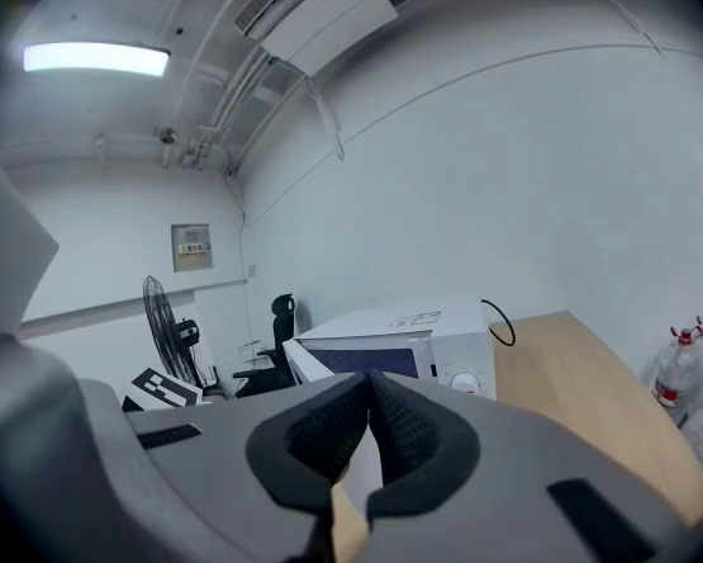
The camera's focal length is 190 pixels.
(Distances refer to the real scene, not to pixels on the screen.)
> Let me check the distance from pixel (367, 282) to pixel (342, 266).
About 0.8 feet
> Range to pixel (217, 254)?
About 7.4 feet
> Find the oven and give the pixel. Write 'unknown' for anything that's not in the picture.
(403, 330)
